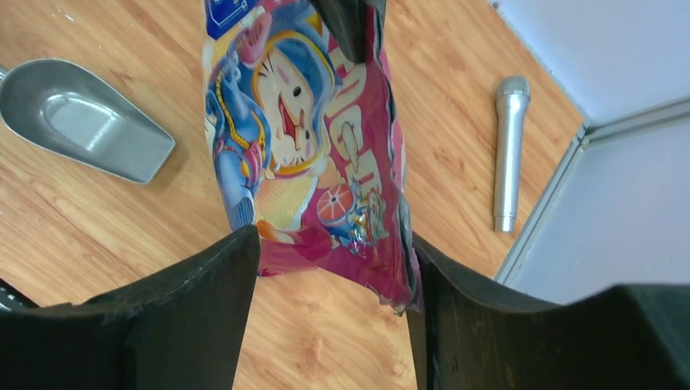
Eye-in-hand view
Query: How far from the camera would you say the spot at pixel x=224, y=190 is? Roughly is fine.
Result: Around 10 inches.
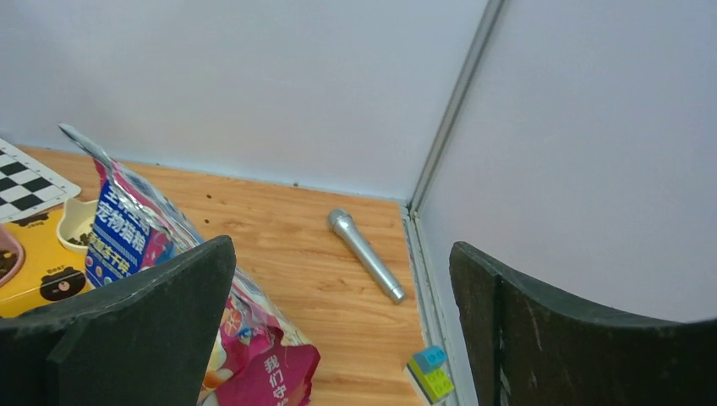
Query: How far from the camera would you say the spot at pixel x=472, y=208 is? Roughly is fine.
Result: Around 26 inches.
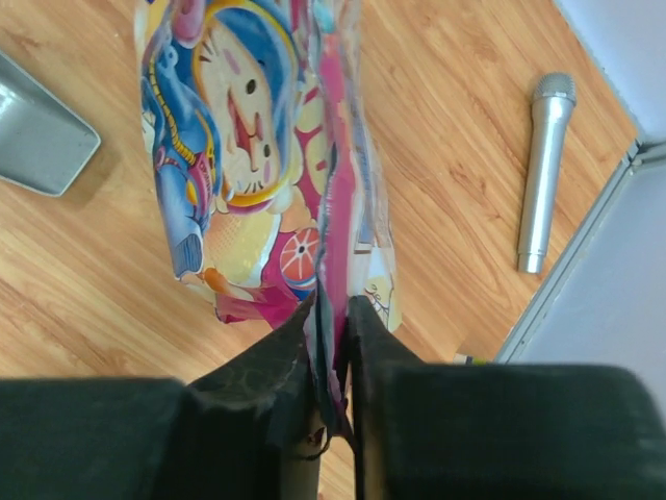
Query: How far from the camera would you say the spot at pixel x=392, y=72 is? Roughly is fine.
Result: Around 18 inches.
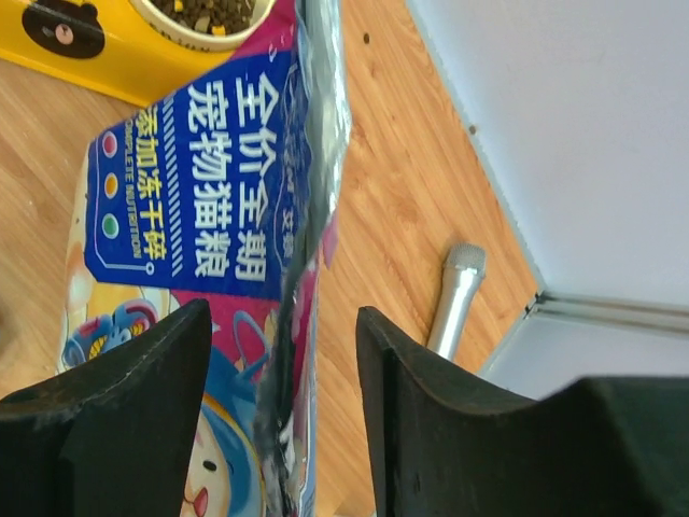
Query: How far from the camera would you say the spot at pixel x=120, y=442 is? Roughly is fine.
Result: Around 3 inches.
